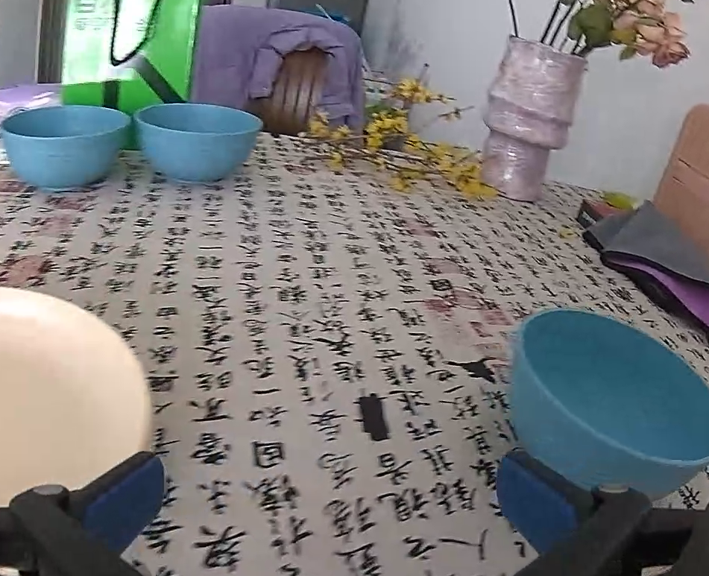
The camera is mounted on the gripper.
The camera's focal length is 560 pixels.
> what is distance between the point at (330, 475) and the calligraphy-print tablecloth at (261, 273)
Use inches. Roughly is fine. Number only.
9
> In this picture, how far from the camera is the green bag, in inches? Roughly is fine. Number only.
24
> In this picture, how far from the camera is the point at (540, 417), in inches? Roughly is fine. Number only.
11
